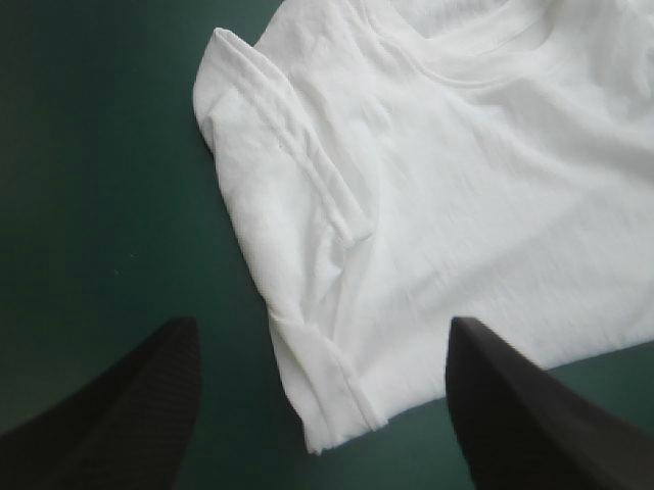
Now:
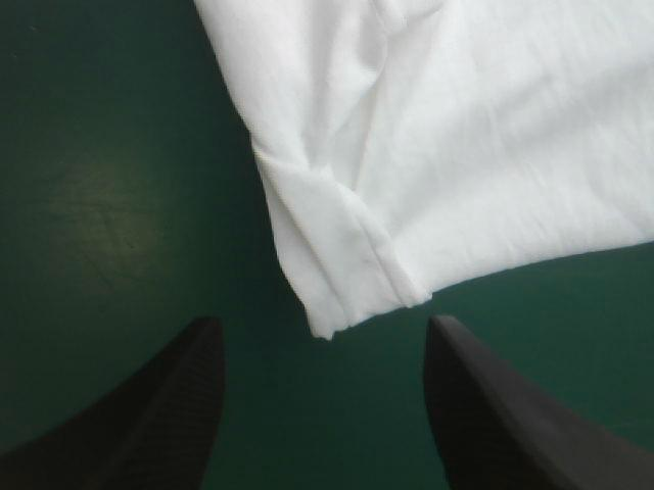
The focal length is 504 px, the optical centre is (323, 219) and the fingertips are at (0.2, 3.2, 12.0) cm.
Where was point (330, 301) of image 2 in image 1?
[319, 419]
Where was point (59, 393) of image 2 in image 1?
out of view
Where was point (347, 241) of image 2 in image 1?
[329, 373]
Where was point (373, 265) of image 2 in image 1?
[346, 394]
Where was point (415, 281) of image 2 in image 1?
[375, 407]
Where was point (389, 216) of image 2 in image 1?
[355, 360]
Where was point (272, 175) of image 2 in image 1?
[282, 329]
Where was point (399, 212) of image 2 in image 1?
[360, 357]
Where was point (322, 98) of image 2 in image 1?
[311, 283]
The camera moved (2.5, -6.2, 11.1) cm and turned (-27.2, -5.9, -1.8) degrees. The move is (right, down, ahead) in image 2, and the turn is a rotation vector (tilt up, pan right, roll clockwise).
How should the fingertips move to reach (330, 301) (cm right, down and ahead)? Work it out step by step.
Same point in image 1: (319, 419)
Lens distortion: small
Without the rotation = (319, 419) rotated by (27.2, 5.9, 1.8) degrees = (368, 171)
Disparity in y = 171 - 301 = -130 px
Pixels from centre = 171 - 219 = -48 px
Depth = (focal length * move down - pixels from centre * move ahead) / disparity = (504 * (-6.2) - (-48) * 11.1) / (-130) = (-3124.8 - (-532.8)) / (-130) = -2592 / (-130) = 19.9 cm
Right of the camera = (x - centre x) * depth / focal length = (330 - 323) * 19.9 / 504 = 0.3 cm
Down from the camera = (y - centre y) * depth / focal length = (301 - 219) * 19.9 / 504 = 3.2 cm
From the fingertips = (right, down, depth) - fingertips = (0.3, 3.2, 19.9) - (0.2, 3.2, 12.0) = (0.1, 0.0, 7.9) cm
Between the fingers? no
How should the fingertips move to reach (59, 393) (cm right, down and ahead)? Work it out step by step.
Same point in image 1: out of view, so can't triangulate
Depth by eye ~ 23.5 cm
Right of the camera ~ -12.1 cm
Down from the camera ~ 8.0 cm
From the fingertips = (right, down, depth) - fingertips = (-12.1, 8.0, 23.5) - (0.2, 3.2, 12.0) = (-12.3, 4.8, 11.5) cm
Between the fingers? no
